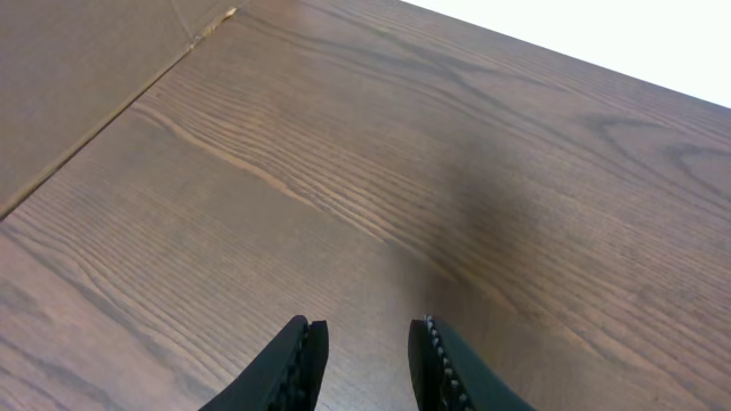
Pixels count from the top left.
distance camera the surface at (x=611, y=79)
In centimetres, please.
Roughly 46.4 centimetres.

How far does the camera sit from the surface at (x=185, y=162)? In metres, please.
0.422 metres, roughly.

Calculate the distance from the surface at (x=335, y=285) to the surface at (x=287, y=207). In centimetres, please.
approx 10.1 centimetres

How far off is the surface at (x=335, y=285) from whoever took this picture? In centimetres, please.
About 35.4 centimetres.

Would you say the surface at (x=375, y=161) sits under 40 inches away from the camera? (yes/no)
yes

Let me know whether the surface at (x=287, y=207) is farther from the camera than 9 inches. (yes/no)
yes

